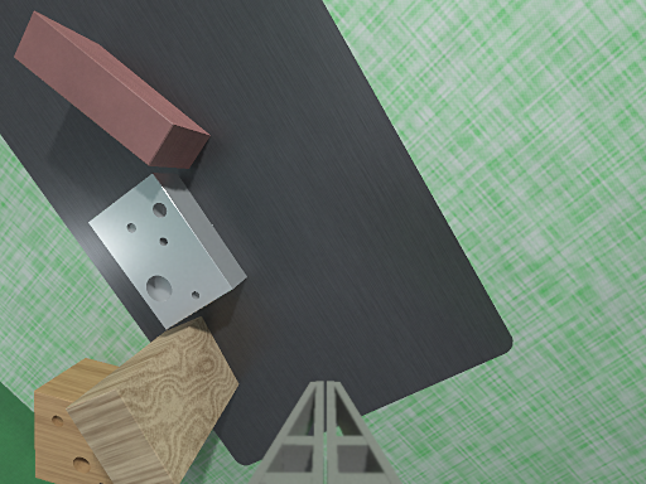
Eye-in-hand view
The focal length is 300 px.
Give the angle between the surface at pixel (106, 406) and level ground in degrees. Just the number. 0
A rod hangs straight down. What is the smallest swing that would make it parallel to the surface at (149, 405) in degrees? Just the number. 0
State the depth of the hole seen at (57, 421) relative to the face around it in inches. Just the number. 0.2
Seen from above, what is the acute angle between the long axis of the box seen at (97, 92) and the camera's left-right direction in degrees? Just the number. 39
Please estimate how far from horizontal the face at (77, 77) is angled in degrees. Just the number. 0
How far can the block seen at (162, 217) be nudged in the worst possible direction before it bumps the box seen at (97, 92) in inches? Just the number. 0.5
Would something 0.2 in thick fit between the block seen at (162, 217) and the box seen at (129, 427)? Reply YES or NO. YES.
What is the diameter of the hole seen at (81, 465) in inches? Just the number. 0.8
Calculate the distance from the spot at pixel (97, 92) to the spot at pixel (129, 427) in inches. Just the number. 10.3
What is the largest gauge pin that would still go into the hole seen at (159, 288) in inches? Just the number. 1.1
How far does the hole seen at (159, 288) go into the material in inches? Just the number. 0.5
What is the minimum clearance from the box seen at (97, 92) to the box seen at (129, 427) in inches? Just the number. 6.3
